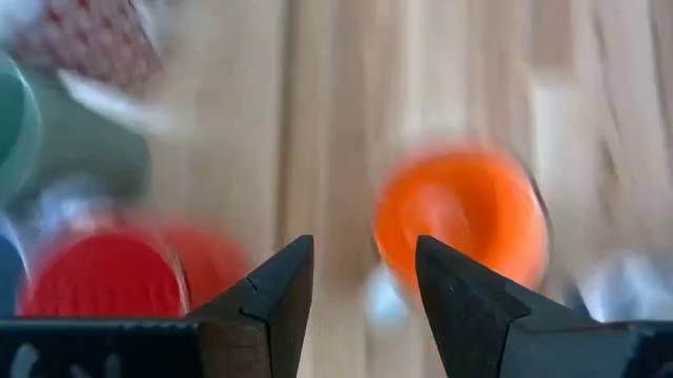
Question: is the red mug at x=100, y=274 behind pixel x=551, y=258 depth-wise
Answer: no

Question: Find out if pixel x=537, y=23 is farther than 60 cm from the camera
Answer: no

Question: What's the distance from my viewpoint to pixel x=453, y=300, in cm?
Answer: 7.8 cm

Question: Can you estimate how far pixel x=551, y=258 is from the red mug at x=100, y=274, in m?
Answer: 0.294 m

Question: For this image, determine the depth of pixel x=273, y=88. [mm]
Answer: 264 mm

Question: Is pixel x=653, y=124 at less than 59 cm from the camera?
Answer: yes

